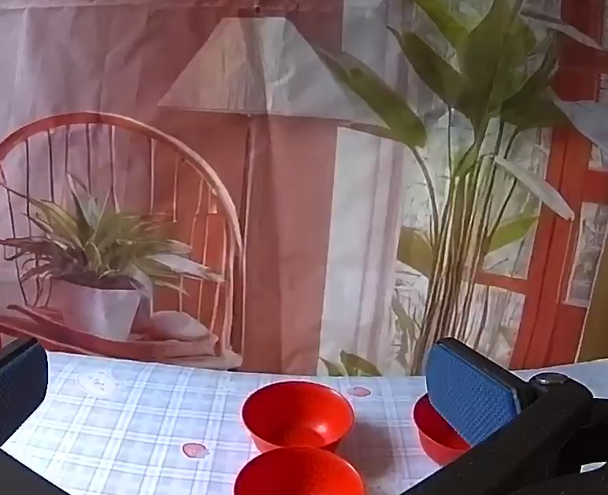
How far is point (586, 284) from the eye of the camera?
75.3 centimetres

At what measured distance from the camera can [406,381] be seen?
2.399ft

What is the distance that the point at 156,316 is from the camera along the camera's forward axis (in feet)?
2.629

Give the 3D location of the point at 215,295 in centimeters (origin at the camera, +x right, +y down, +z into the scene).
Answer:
(-11.8, 6.4, 78.8)

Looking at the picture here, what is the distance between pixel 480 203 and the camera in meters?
0.717

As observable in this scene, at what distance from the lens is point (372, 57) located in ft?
2.133

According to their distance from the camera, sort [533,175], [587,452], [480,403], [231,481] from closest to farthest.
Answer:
1. [587,452]
2. [480,403]
3. [231,481]
4. [533,175]

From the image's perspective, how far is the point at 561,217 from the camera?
717 mm

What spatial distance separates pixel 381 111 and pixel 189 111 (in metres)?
0.226

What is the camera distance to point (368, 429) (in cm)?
63.5

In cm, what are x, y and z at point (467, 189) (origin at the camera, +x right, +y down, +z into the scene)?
(20.2, -6.8, 71.1)

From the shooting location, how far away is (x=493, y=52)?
25.14 inches

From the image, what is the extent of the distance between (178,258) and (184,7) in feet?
1.047

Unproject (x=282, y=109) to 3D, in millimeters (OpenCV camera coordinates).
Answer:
(-24, -160, 677)

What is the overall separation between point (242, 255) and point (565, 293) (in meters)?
0.443

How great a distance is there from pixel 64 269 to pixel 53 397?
0.203m

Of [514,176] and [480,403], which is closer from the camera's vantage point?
[480,403]

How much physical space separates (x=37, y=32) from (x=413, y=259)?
555 millimetres

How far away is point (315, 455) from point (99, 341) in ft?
1.401

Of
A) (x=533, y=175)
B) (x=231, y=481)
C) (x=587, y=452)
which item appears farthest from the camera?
(x=533, y=175)

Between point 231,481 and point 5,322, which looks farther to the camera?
point 5,322

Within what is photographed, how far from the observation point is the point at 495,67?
645 millimetres

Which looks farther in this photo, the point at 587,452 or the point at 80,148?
the point at 80,148
